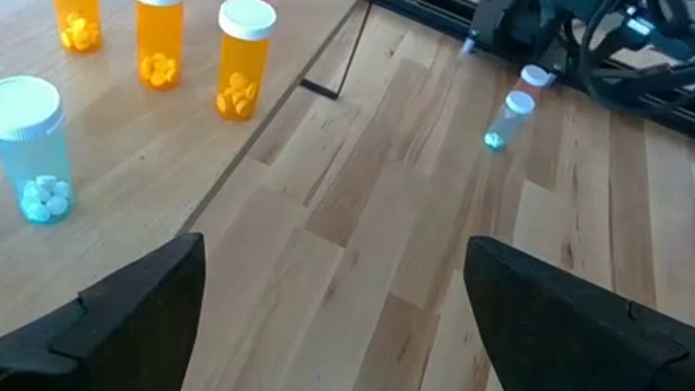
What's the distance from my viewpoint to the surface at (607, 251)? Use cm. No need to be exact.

Roughly 50 centimetres

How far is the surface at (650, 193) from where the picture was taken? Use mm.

Roughly 572 millimetres

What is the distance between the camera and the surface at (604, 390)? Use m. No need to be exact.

Roughly 0.07 metres

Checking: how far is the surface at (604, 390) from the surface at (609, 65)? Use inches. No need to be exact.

Roughly 27 inches

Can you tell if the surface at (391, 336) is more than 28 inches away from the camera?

No

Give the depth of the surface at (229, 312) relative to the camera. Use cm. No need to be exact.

Roughly 36 centimetres

